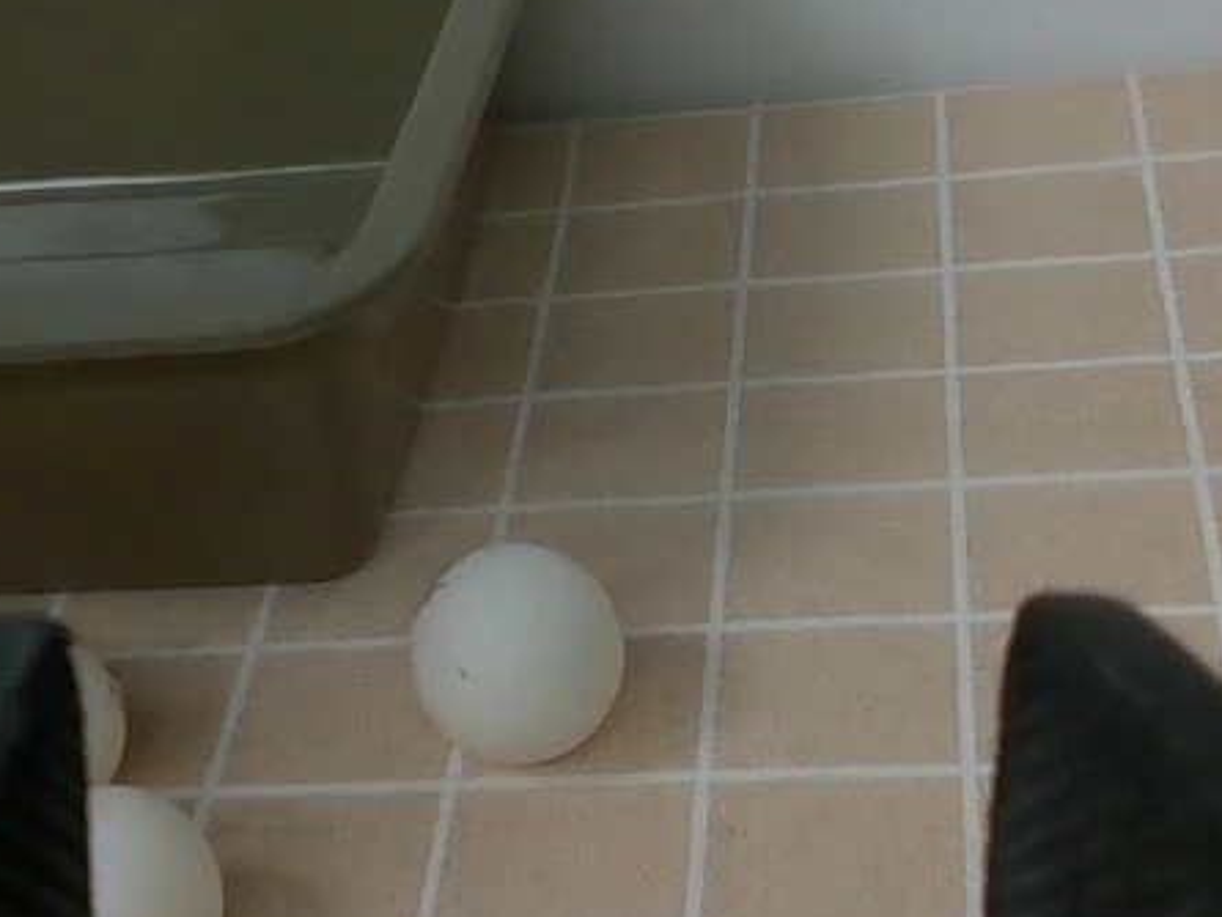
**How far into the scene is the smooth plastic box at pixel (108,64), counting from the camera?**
67.2 centimetres

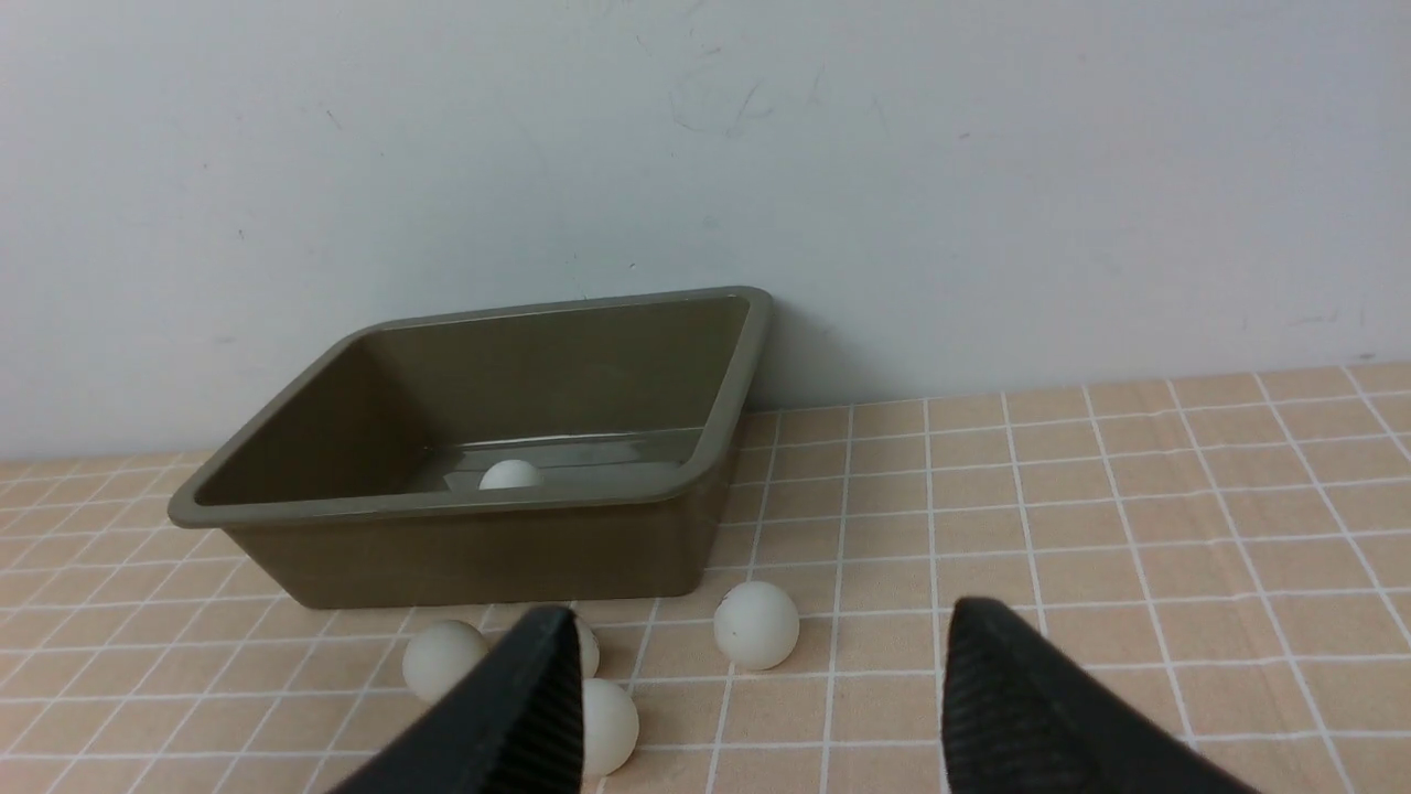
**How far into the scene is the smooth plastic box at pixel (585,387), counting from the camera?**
67.3 centimetres

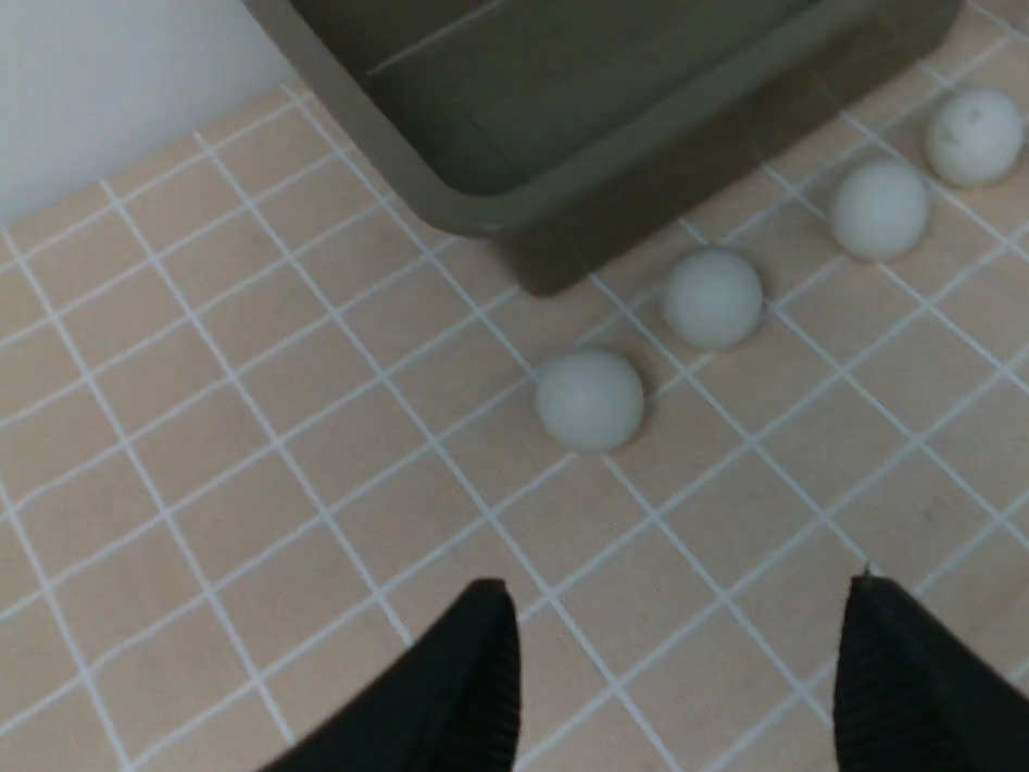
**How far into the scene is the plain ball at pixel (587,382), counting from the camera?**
35.7 centimetres

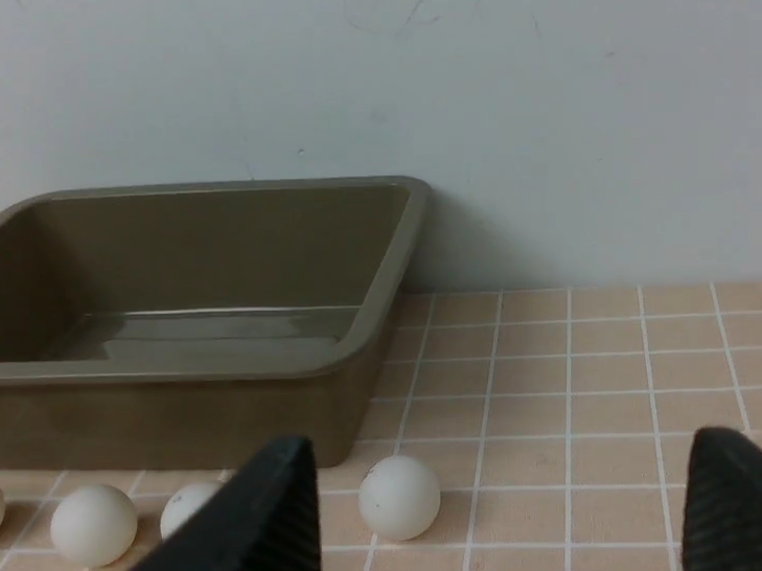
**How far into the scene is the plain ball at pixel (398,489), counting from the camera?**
44.9 centimetres

